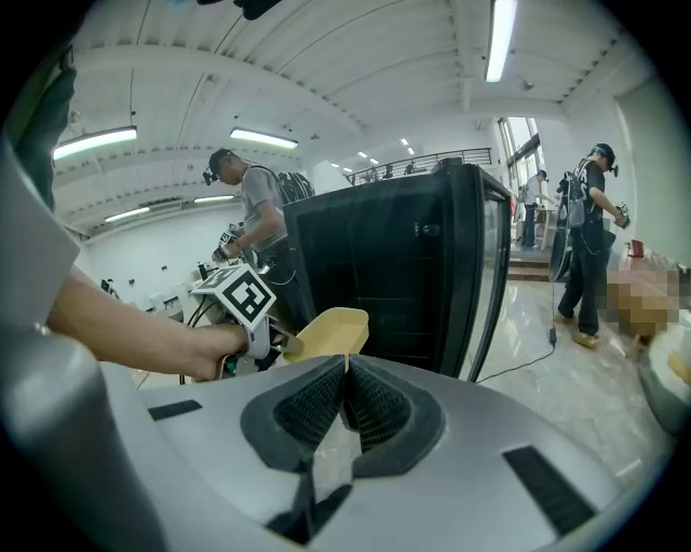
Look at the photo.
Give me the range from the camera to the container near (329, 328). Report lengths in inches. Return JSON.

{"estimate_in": 14}

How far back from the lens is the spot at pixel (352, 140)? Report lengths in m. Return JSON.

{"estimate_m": 2.92}

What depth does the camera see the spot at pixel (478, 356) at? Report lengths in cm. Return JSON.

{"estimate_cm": 52}

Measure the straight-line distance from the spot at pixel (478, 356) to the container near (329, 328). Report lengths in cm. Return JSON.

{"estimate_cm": 64}

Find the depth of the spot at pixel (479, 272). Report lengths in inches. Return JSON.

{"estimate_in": 9}

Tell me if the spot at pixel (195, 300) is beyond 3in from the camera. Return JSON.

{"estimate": true}

